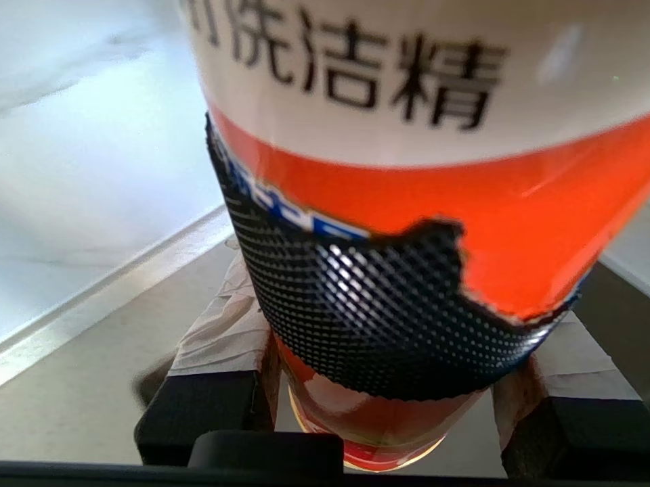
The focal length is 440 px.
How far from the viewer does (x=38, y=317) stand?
456 millimetres

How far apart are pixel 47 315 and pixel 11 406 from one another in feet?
0.375

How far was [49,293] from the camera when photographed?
1.478 ft

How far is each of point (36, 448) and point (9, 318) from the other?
0.449ft

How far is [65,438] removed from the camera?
0.451m

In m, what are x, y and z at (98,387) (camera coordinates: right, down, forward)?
(-0.246, 0.157, 0.479)

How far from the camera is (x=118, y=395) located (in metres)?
0.472

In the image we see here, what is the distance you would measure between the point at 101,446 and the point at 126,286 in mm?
168

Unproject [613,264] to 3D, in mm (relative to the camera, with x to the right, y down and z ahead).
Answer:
(354, 26, 525)

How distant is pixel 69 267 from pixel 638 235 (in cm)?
66.9

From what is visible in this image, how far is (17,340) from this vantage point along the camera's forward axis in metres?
0.454

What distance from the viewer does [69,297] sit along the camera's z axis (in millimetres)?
467

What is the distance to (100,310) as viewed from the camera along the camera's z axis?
502 mm

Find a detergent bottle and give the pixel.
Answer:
(447, 202)

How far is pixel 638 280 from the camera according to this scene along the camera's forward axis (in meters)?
0.508
